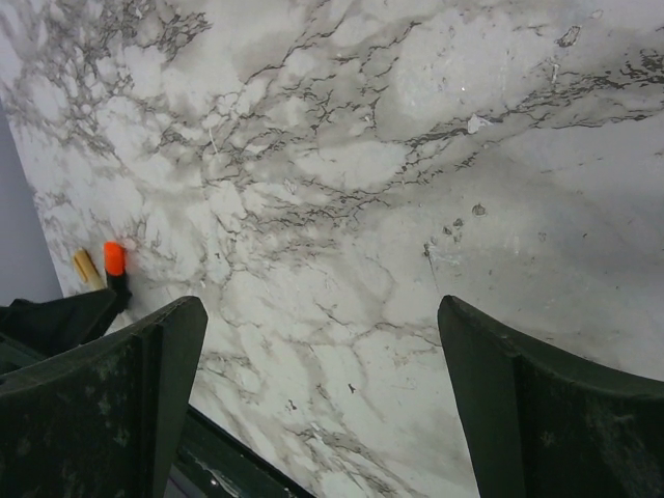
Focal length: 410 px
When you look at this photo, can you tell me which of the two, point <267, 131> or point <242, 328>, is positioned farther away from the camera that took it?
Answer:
point <242, 328>
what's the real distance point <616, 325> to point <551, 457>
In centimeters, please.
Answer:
11.8
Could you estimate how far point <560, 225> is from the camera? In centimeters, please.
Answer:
16.4
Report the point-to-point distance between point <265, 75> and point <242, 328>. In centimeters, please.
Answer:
20.5
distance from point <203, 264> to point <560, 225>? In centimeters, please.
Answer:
28.5
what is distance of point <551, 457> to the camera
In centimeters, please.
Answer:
7.1
